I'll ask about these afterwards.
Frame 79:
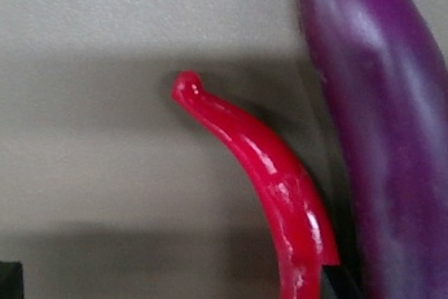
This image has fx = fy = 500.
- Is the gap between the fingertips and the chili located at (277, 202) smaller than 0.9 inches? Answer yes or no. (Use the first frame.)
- No.
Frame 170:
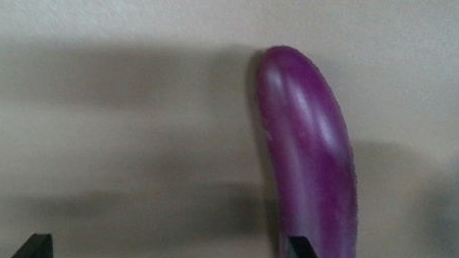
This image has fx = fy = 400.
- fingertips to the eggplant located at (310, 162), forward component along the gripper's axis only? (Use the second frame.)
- 0.8 inches.
